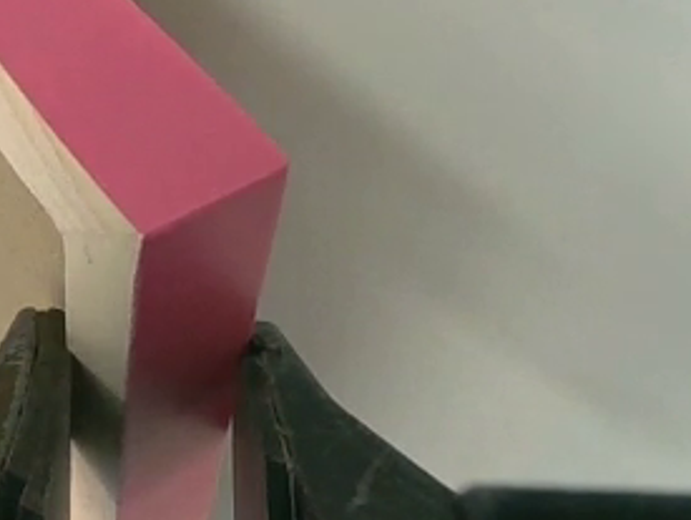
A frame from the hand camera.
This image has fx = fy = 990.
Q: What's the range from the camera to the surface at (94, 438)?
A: It's 13.7 centimetres away.
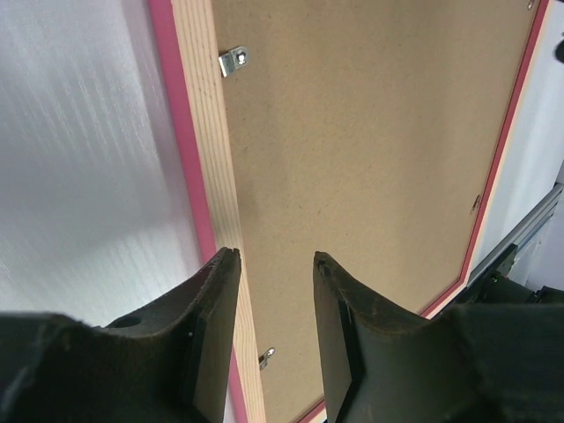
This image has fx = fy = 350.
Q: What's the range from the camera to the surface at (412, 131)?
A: It's 23.8 centimetres away.
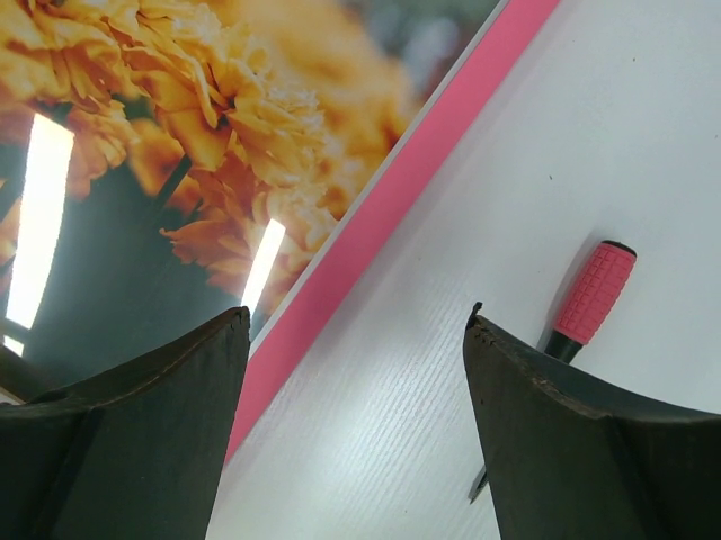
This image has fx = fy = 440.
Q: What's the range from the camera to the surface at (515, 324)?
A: It's 24.1 centimetres away.
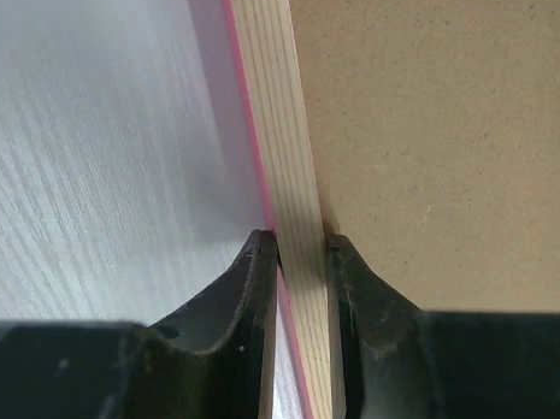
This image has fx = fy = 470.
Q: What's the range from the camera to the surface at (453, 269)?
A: It's 16.9 centimetres away.
